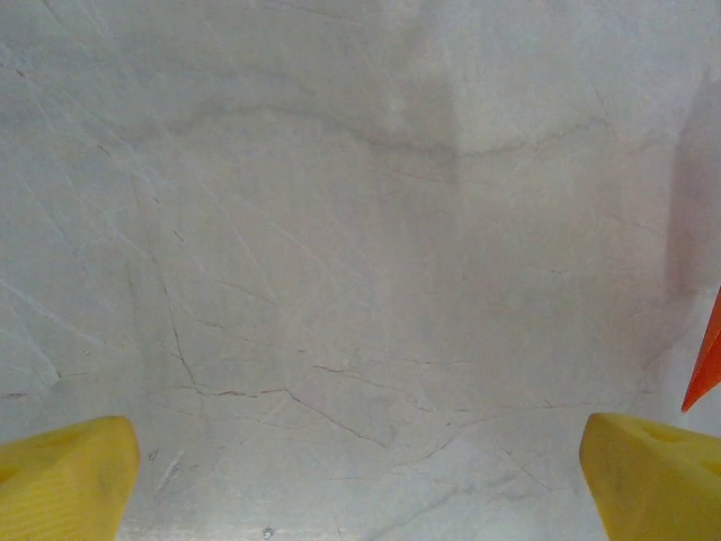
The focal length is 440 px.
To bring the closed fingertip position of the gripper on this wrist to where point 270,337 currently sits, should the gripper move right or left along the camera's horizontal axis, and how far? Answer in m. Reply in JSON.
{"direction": "left", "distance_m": 0.036}

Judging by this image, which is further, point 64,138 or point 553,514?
point 553,514

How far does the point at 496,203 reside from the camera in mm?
238

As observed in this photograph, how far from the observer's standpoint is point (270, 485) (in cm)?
18.6

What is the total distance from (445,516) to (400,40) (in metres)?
0.240

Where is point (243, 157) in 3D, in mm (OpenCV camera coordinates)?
(-44, -46, 178)

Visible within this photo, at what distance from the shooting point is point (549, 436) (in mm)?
262

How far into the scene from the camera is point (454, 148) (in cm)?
22.5

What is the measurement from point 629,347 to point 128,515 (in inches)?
11.88

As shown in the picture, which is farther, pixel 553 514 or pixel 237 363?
pixel 553 514

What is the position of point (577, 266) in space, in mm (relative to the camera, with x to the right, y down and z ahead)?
(136, -3, 269)

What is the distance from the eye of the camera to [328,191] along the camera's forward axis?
0.195 metres

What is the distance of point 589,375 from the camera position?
27.7 centimetres

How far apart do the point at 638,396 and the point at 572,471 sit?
76 millimetres

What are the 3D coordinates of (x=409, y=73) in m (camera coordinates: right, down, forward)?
(0.027, -0.095, 0.212)

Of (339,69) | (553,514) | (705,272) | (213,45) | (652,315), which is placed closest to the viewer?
(213,45)

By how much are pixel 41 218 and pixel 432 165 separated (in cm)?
16.5

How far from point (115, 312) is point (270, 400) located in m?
0.070

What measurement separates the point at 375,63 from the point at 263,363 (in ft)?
0.472

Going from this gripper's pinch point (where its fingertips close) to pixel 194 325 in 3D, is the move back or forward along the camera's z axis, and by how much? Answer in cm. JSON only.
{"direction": "forward", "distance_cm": 7.8}

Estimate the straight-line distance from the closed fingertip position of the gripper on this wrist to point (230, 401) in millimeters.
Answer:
100

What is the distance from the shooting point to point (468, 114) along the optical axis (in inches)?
9.00

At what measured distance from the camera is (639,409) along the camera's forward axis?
0.302 m

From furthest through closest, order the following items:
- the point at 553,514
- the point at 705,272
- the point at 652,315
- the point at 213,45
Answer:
the point at 705,272 → the point at 652,315 → the point at 553,514 → the point at 213,45

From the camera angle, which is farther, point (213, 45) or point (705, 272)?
point (705, 272)

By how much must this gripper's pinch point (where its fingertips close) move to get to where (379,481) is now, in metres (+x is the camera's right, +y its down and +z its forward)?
(0.011, 0.065, 0.117)

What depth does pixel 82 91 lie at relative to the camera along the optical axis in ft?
0.500
